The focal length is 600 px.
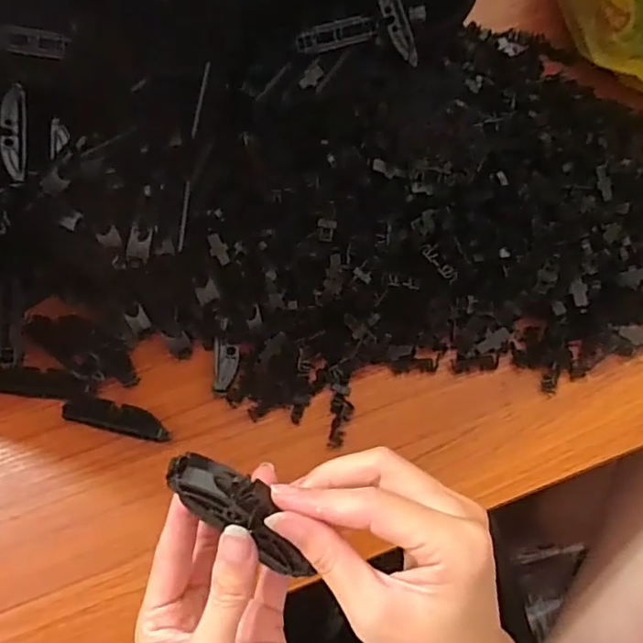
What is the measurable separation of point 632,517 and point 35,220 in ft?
1.795

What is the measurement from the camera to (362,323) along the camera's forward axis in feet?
1.413

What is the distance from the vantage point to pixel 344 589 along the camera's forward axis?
0.761 feet

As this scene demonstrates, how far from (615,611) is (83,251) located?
51.1 cm

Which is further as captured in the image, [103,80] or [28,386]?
[103,80]

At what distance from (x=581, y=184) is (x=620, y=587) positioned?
325 mm

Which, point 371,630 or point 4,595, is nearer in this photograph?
point 371,630

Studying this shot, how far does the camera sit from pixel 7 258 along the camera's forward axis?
453mm

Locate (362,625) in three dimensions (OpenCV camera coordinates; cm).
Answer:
(1.6, 11.7, 22.9)

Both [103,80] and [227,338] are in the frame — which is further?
[103,80]

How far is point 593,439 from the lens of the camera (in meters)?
0.420

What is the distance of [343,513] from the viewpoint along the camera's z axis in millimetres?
234

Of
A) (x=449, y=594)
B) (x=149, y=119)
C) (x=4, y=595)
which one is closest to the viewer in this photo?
(x=449, y=594)

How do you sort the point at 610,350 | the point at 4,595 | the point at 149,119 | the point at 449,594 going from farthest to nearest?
the point at 149,119
the point at 610,350
the point at 4,595
the point at 449,594

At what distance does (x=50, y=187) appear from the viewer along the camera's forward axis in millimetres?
458

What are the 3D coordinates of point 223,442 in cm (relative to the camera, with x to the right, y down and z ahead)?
(-7.0, 8.7, 43.0)

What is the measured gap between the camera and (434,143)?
44.6 centimetres

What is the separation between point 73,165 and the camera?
0.454 m

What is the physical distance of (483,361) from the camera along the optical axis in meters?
0.441

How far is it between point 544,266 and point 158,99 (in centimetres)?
34.9

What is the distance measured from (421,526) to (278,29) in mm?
470

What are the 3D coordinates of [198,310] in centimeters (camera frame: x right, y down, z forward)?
(-9.1, -0.8, 44.1)

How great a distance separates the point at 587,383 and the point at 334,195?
0.755ft
